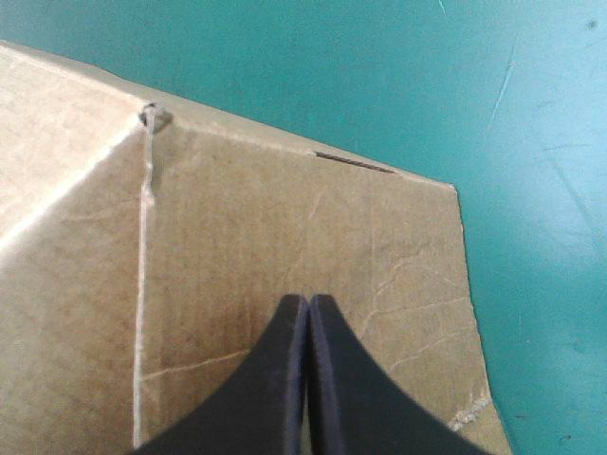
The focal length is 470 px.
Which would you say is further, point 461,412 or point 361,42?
point 361,42

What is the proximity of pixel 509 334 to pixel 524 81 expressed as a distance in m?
0.120

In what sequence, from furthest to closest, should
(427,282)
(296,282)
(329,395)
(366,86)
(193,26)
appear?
(193,26), (366,86), (427,282), (296,282), (329,395)

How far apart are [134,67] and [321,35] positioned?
21.2 centimetres

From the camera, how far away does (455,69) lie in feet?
0.805

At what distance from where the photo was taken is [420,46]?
0.258 m

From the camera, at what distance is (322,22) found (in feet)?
0.987

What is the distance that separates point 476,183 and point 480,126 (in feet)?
0.094

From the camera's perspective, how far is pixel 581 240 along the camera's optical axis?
0.206 m

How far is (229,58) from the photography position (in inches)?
13.90

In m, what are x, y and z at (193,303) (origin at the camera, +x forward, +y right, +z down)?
(0.103, -0.024, 0.022)

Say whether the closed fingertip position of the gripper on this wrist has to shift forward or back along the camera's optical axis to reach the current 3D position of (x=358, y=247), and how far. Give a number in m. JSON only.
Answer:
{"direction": "forward", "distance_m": 0.037}

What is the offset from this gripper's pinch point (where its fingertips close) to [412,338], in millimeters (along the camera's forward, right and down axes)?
(59, 41, 19)

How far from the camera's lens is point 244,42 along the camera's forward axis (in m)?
0.344

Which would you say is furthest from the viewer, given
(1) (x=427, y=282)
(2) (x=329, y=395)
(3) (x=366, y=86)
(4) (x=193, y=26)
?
(4) (x=193, y=26)

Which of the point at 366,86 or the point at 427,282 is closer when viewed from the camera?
the point at 427,282

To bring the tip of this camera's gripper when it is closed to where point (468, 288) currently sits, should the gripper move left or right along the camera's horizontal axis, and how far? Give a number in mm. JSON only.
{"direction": "right", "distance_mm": 80}

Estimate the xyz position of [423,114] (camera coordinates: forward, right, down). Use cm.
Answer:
(25.5, 6.6, -5.0)

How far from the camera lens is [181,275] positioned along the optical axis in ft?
0.333

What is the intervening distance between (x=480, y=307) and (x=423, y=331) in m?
0.056

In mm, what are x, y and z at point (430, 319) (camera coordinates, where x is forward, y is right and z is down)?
(195, 53, 48)

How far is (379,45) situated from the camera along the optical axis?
0.274 metres

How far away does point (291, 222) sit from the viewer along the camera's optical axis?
0.132m

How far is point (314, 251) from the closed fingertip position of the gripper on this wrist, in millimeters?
25

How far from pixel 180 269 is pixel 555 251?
7.02 inches

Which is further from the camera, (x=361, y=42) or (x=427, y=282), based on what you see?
(x=361, y=42)

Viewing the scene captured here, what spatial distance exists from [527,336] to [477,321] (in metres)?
0.023
